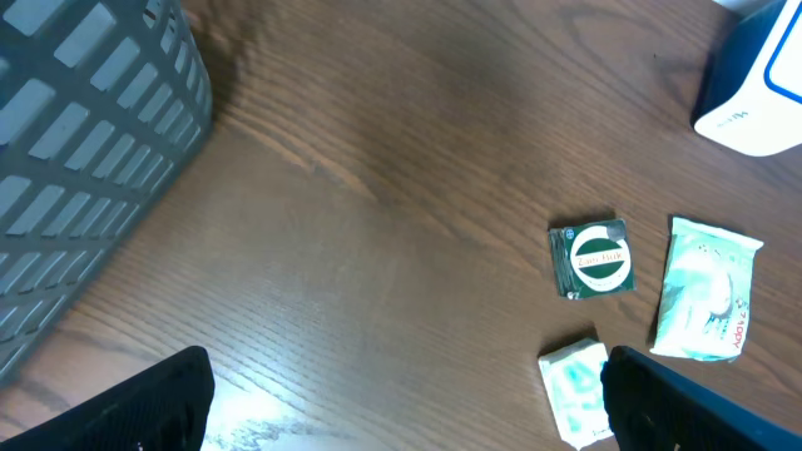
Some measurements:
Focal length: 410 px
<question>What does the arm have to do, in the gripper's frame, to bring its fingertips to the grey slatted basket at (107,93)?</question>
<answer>left by 5.1 in, up by 1.9 in, forward by 4.4 in</answer>
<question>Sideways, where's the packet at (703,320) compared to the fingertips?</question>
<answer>right by 10.3 in</answer>
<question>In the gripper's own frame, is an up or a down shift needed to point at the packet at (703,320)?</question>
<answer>down</answer>
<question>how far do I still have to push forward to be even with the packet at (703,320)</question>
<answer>8.3 in</answer>
